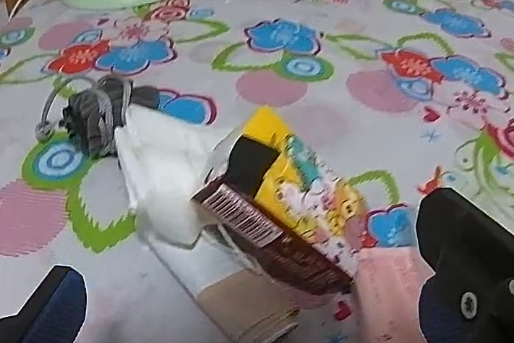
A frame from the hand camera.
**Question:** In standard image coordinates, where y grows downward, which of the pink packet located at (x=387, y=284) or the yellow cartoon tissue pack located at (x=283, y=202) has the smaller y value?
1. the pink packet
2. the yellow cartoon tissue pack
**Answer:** 2.

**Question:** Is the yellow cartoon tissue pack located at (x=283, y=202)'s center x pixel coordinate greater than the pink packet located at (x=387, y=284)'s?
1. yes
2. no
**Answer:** 2.

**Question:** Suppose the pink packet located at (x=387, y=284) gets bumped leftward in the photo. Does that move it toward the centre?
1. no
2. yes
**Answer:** 2.

